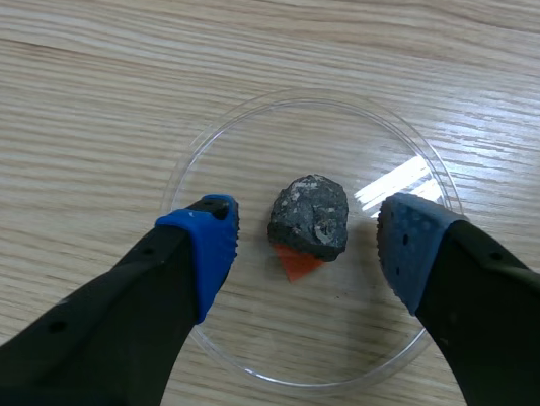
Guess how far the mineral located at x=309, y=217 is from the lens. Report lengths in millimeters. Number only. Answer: 112
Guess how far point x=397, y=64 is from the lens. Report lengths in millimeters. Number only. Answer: 141
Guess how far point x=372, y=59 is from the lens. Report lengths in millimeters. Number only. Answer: 142
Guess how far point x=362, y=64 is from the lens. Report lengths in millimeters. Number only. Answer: 142
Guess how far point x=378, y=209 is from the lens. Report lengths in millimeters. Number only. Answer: 131
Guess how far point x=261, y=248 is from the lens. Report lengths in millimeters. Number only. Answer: 129
